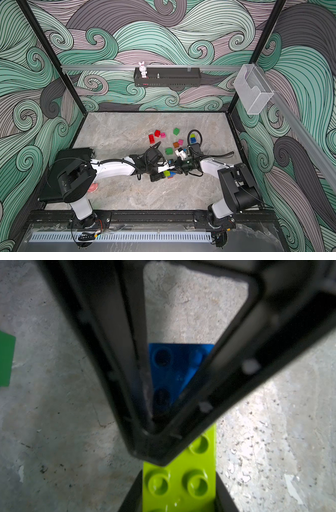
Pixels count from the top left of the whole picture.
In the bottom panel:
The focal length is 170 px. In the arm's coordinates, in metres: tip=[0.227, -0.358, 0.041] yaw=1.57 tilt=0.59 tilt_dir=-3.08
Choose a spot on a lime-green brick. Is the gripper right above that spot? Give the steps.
Lime-green brick: at (179, 493)
Going straight down, the gripper lands at: (176, 475)
Error right in the image: about 0.003 m
Error up in the image: about 0.003 m
Image right, in the arm's axes = (cos(yaw), sin(yaw)) = (cos(1.57), sin(1.57)) = (0.001, 1.000)
Image up, in the arm's axes = (-sin(yaw), cos(yaw)) = (-1.000, 0.001)
Move = error right * image right + error up * image up = 0.003 * (0.001, 1.000) + 0.003 * (-1.000, 0.001) = (-0.003, 0.003) m
Goal = tip + move = (0.227, -0.358) + (-0.003, 0.003) = (0.224, -0.355) m
Distance to move = sqrt((-0.003)^2 + 0.003^2) = 0.004 m
Lined up (within 0.02 m)? 0.004 < 0.02, so yes
